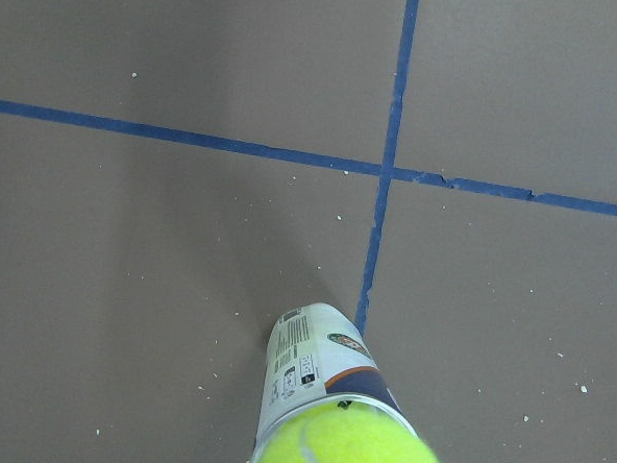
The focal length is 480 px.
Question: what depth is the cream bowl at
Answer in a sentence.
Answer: I can't tell, because I don't see any cream bowl.

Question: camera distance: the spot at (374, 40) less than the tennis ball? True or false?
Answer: False.

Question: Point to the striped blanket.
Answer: I can't tell, because I don't see any striped blanket.

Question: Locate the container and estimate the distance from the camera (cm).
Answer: (315, 364), 24.8cm

